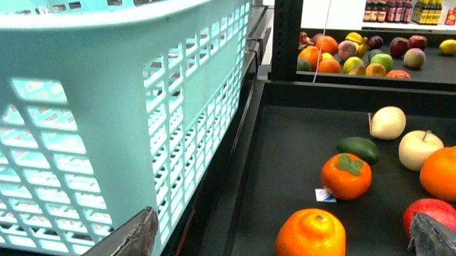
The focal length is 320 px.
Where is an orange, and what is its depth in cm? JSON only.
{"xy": [311, 244], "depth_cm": 40.6}
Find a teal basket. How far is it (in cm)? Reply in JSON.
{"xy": [120, 102], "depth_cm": 16.1}
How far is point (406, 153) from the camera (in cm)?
67.4
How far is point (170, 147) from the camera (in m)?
0.243
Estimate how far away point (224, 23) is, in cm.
33.1
